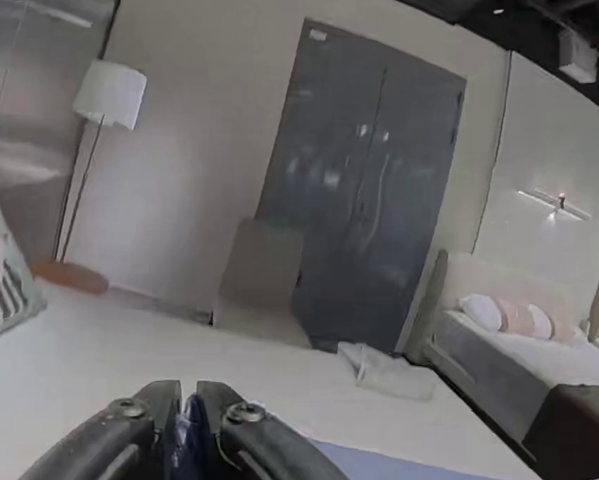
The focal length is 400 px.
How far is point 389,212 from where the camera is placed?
3.134 m

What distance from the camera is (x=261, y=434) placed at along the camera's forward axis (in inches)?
3.18

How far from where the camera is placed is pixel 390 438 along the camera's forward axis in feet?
3.192

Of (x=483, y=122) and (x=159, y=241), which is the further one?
(x=483, y=122)

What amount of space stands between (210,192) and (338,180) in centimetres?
96.5

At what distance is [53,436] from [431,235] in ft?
10.156

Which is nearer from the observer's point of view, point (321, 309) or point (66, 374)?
point (66, 374)

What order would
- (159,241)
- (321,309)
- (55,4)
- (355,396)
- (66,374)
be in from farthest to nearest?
(321,309), (159,241), (55,4), (355,396), (66,374)

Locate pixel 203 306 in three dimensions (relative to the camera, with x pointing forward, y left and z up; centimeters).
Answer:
(292.6, 71.1, -50.4)

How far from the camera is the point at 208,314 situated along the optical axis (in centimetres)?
289.6

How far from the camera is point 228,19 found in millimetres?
2628

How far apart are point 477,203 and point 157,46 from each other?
2.863 m

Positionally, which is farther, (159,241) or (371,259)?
(371,259)

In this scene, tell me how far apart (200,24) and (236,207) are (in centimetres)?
139.4

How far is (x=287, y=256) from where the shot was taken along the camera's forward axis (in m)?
2.091

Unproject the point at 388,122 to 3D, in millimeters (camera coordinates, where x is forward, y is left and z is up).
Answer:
(3011, -714, 889)

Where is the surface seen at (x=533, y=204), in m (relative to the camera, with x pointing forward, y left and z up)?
(3.405, -2.214, 0.288)

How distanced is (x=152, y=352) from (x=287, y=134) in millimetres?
2160

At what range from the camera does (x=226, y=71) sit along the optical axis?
105.87 inches

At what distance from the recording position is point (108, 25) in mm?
2415

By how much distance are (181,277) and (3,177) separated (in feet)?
5.036

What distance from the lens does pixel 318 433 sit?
909 millimetres

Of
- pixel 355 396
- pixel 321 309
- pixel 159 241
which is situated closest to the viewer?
pixel 355 396
